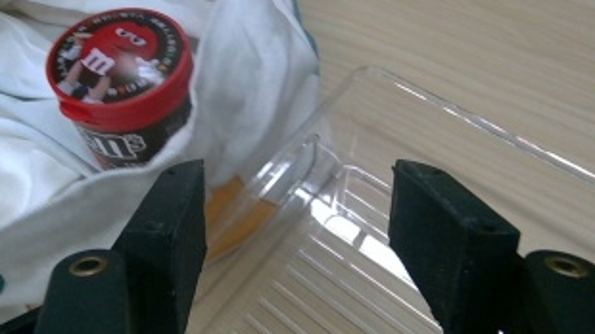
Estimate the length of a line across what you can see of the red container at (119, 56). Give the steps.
True span ≈ 6.2 cm
Edges: (73, 120), (186, 37)
Apparent span = √((186 - 73)² + (120 - 37)²) = 140 px
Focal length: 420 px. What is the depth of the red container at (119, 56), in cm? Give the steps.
Depth = focal length · true span / apparent span = 420 · 6.2 / 140 = 18.6 cm
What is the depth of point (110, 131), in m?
0.18
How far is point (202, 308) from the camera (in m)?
0.20
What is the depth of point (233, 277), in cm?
21.2
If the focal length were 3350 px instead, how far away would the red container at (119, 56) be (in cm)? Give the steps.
Depth = focal length · true span / apparent span = 3350 · 6.2 / 140 = 148.4 cm
